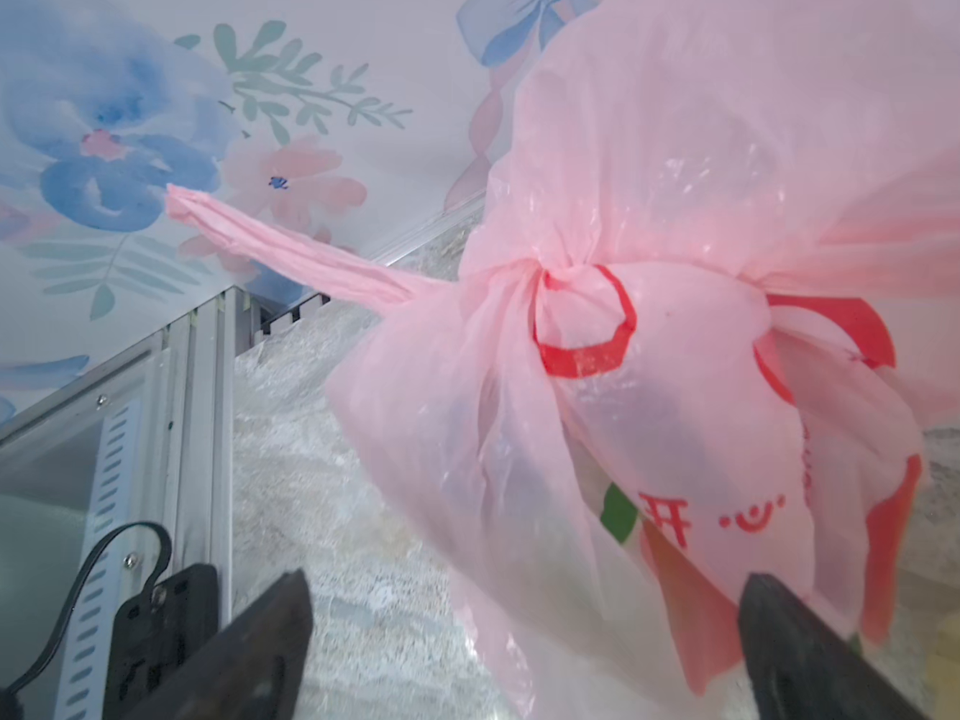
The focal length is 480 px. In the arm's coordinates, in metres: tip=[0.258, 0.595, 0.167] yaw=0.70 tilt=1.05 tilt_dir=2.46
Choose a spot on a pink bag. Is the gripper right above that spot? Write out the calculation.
Pink bag: at (794, 198)
Spot straight below the gripper: (644, 628)
Offset right in the picture: about 0.065 m
Offset up in the picture: about 0.079 m
Picture right, in the arm's axes = (cos(yaw), sin(yaw)) = (cos(0.70), sin(0.70)) = (0.765, 0.644)
Picture up, in the arm's axes = (-sin(yaw), cos(yaw)) = (-0.644, 0.765)
Move = offset right * picture right + offset up * picture up = 0.065 * (0.765, 0.644) + 0.079 * (-0.644, 0.765) = (-0.001, 0.102) m
Target = tip + move = (0.258, 0.595) + (-0.001, 0.102) = (0.257, 0.697) m
Length of the move = sqrt((-0.001)^2 + 0.102^2) = 0.102 m
Lined up (within 0.02 m)? 0.102 >= 0.02, so no
